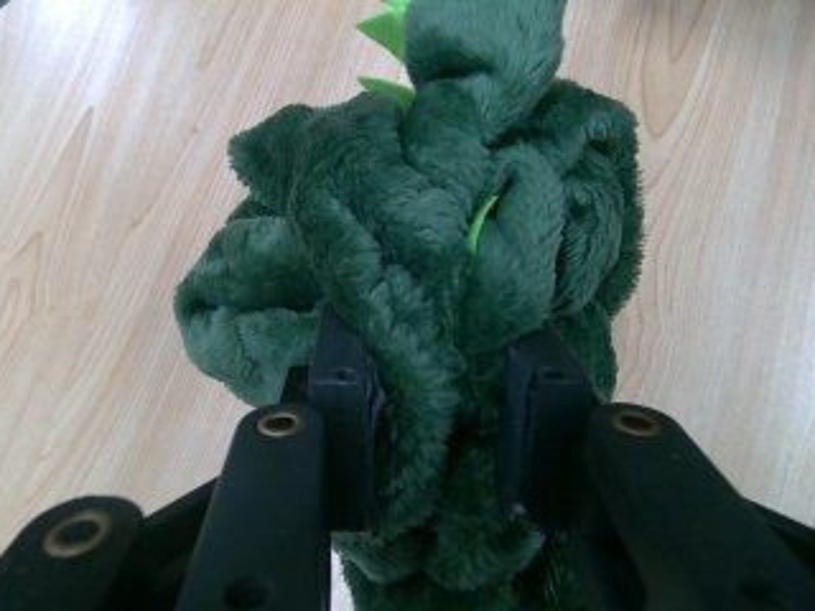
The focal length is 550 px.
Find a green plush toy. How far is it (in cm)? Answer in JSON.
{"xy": [436, 212], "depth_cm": 7.7}
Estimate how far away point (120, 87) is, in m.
0.288
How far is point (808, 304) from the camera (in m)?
0.218
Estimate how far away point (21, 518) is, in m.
0.251
